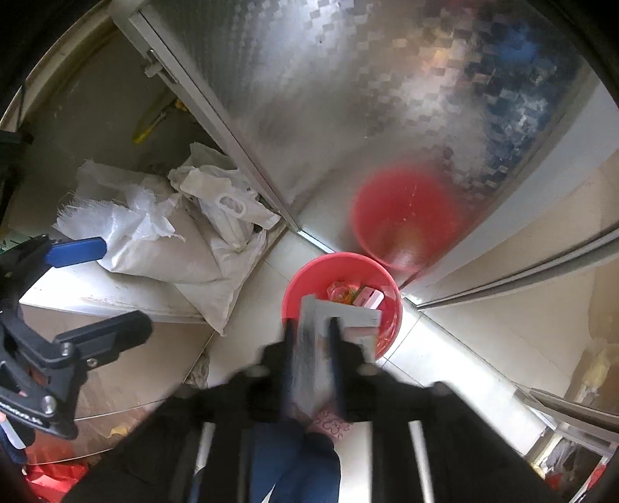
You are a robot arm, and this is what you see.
If you measured straight from the point at (383, 156) to the point at (229, 81) with a ruler, what would you get? A rough figure will do. Answer: roughly 139 mm
In three-dimensional space, how far apart are the point at (272, 86) and the point at (276, 158)? A rough figure will do. Answer: roughly 124 mm
Between the point at (229, 81) and the point at (472, 419), what's closest to the camera? Answer: the point at (472, 419)
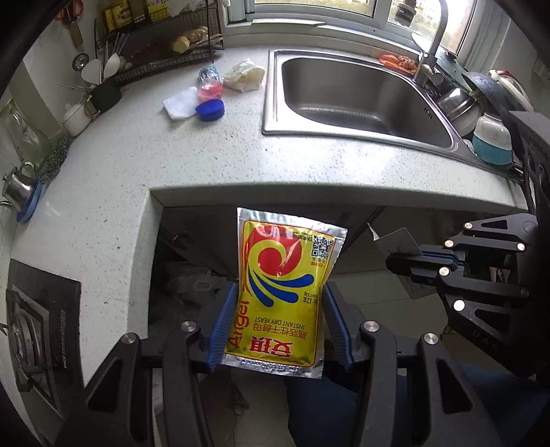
If you measured straight from the point at (299, 111) to the point at (303, 191) with a ruler, what would you get? A rough figure will do. Answer: roughly 446 mm
In three-dimensional space, how far apart are the point at (377, 118) and the point at (448, 156)? A rough figure will do. Answer: roughly 377 mm
Between the point at (340, 76) and the point at (303, 191), what's closest to the camera? Answer: the point at (303, 191)
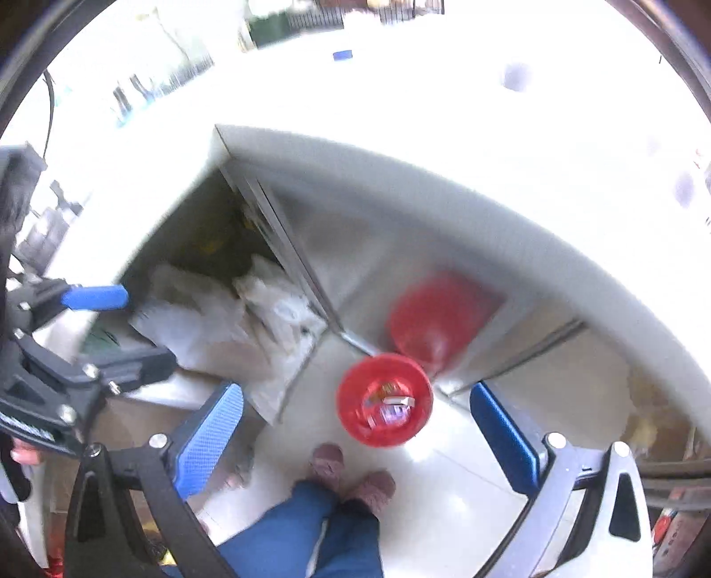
If you measured straight from the point at (534, 339) to the point at (510, 278) with a ruler, what would you get? A rough figure will do. Answer: roughly 89 mm
In three-dimensional space, how far apart are the point at (361, 431) and the point at (278, 467)? A rough figure will do. Answer: roughly 349 mm
Between the point at (361, 431) and the point at (564, 209), what's closest to the camera? Answer: the point at (564, 209)
